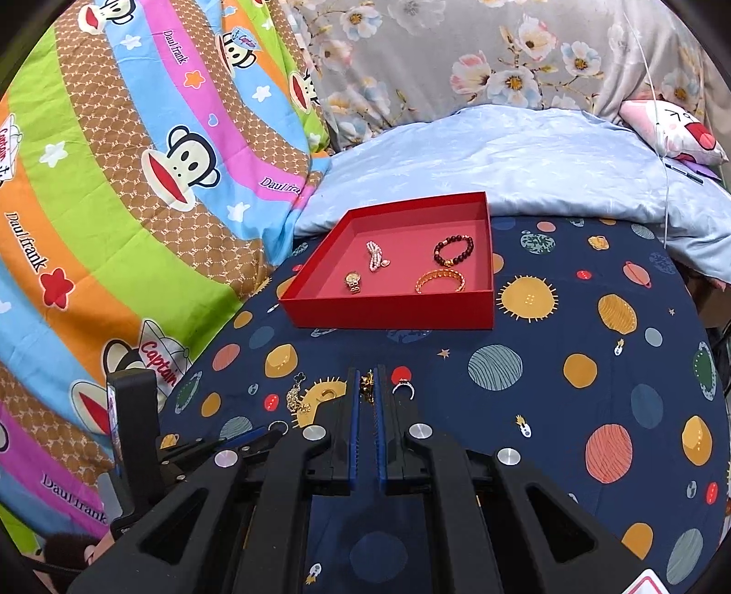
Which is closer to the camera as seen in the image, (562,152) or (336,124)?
(562,152)

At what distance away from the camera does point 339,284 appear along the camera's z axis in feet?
1.328

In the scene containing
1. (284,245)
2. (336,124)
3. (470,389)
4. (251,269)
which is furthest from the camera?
(336,124)

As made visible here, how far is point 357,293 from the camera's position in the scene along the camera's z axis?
374 millimetres

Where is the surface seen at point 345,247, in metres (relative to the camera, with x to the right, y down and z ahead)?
(-0.034, -0.084, 0.472)

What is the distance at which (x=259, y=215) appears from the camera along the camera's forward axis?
1.865 ft

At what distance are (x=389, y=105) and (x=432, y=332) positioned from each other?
1.112 metres

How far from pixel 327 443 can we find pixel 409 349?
207 mm

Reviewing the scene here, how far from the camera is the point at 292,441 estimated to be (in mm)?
72

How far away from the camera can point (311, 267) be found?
39.0 centimetres

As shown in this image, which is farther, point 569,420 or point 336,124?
point 336,124

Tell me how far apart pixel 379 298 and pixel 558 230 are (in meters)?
0.297

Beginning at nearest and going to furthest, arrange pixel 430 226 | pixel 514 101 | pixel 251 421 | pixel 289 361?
pixel 251 421 < pixel 289 361 < pixel 430 226 < pixel 514 101

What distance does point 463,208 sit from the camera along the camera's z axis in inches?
16.39

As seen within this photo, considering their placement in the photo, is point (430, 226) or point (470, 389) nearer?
point (470, 389)

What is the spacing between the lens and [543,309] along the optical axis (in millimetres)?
251

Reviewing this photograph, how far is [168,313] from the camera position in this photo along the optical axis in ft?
1.182

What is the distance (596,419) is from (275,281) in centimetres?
49.5

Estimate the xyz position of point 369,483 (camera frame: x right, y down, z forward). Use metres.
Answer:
(0.003, 0.143, 0.185)

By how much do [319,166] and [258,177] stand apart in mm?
219

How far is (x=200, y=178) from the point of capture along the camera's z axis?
0.517 meters

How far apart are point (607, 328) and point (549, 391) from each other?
10.0 centimetres

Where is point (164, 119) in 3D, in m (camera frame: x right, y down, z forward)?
(-0.465, -0.416, 0.437)
